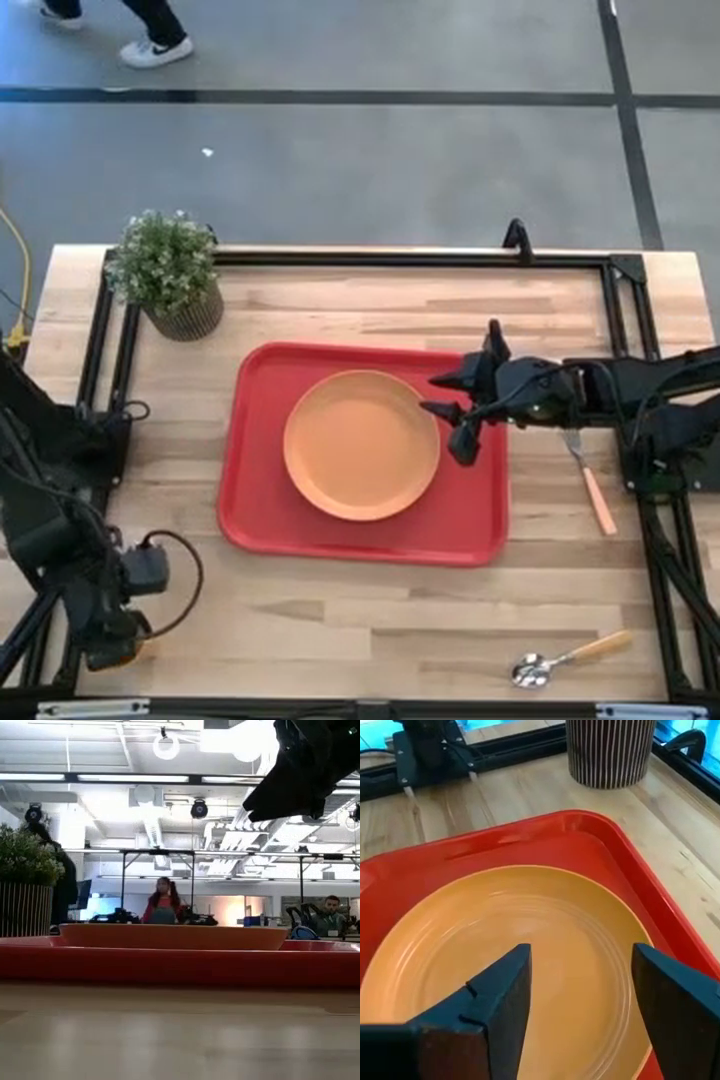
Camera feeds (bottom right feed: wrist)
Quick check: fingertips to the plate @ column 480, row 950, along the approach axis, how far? 7.2 inches
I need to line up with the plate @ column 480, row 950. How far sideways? Left 3.2 inches
